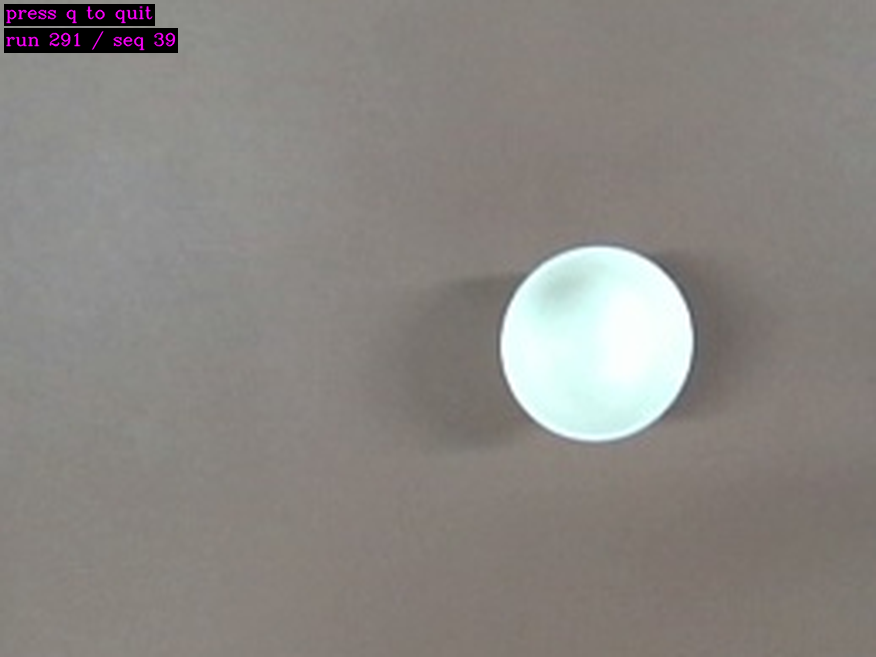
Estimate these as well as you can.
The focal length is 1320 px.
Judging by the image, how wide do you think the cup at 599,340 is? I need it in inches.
3.1
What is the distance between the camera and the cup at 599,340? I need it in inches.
22.0
